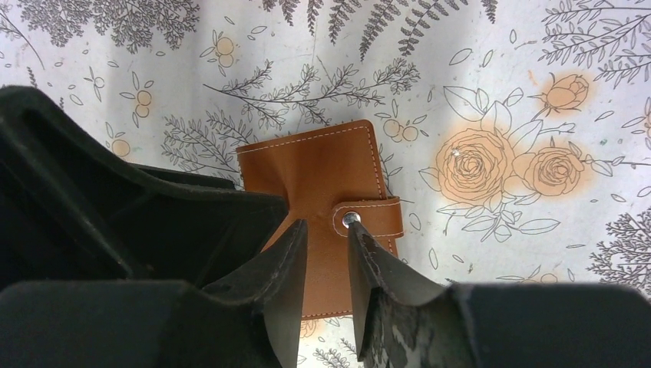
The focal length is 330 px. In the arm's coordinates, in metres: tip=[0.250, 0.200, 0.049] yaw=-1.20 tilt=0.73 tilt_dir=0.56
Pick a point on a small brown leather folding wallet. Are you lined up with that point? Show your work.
Small brown leather folding wallet: at (315, 166)
Going straight down, the gripper lands at: (335, 214)
Offset right in the picture: about -0.012 m
Offset up in the picture: about 0.025 m
Picture right, in the arm's axes = (cos(yaw), sin(yaw)) = (cos(-1.20), sin(-1.20)) = (0.362, -0.932)
Picture up, in the arm's axes = (-sin(yaw), cos(yaw)) = (0.932, 0.362)
Move = offset right * picture right + offset up * picture up = -0.012 * (0.362, -0.932) + 0.025 * (0.932, 0.362) = (0.019, 0.020) m
New position = tip + move = (0.250, 0.200) + (0.019, 0.020) = (0.269, 0.220) m
Length of the move = sqrt(0.019^2 + 0.020^2) = 0.028 m
Lined up (within 0.02 m)? 0.028 >= 0.02, so no
